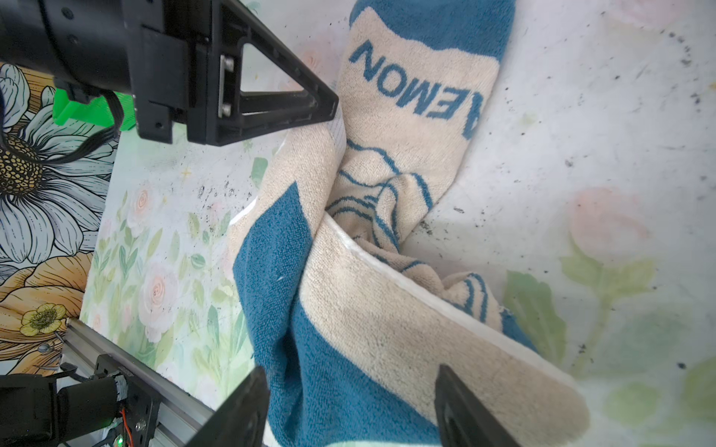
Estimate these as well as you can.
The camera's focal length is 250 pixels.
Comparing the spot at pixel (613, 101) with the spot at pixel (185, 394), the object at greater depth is the spot at pixel (185, 394).
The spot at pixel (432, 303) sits 12.4cm from the camera.
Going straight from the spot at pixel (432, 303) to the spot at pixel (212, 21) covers 16.0cm.
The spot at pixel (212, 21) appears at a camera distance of 11.2cm.
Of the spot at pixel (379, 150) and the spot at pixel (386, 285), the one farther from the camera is the spot at pixel (379, 150).
